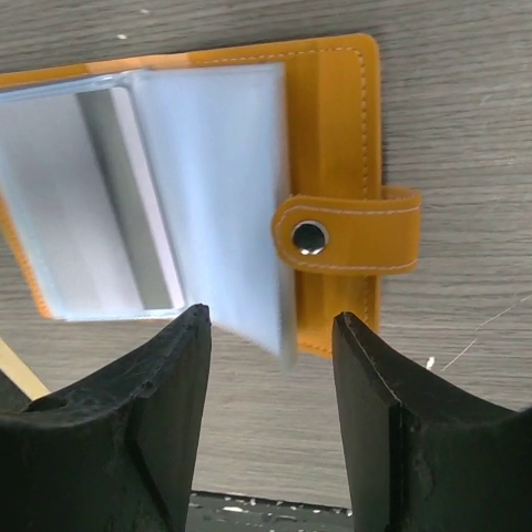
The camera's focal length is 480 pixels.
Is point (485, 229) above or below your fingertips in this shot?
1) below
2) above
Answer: 2) above
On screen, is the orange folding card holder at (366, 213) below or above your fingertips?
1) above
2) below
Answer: 1) above
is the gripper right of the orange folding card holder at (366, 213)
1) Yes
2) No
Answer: 2) No
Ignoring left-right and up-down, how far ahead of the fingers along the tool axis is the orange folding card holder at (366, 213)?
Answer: 9 mm
